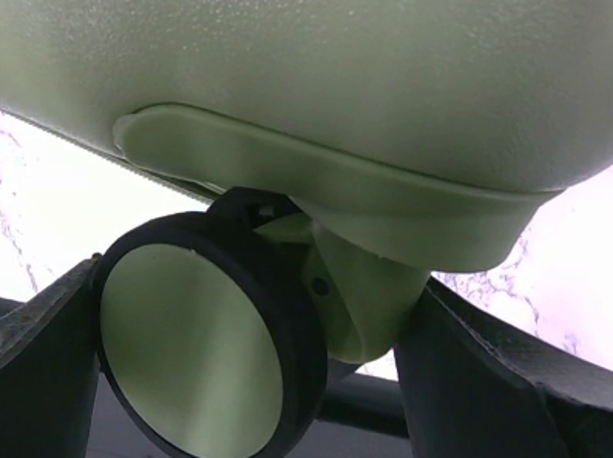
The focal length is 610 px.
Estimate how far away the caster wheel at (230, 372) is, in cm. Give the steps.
True span: about 5.1 cm
Endpoints: (135, 229), (284, 453)
Apparent span = sqrt((284 - 135)^2 + (453 - 229)^2) = 269 px
Distance from the camera = focal length * true span / apparent span = 610 * 5.1 / 269 = 11.6 cm
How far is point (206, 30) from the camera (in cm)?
7.1
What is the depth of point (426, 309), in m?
0.114
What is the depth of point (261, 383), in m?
0.108
